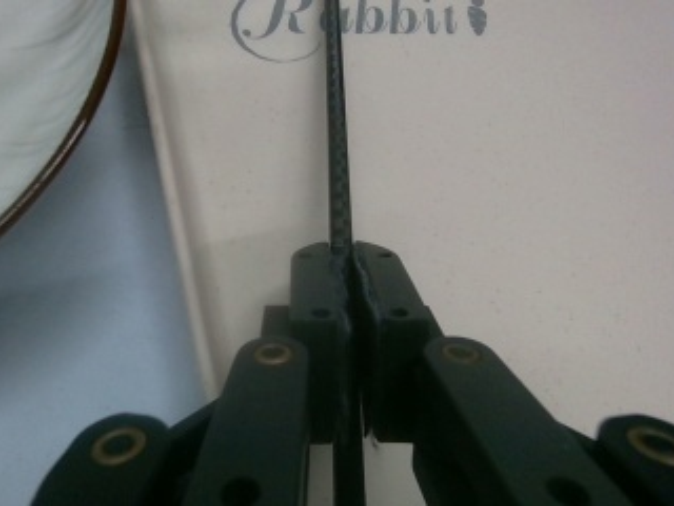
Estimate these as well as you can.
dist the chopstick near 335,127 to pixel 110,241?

About 67 millimetres

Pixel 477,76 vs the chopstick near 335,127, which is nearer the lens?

The chopstick near 335,127

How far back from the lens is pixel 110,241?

About 105 millimetres

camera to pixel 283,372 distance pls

About 66 millimetres

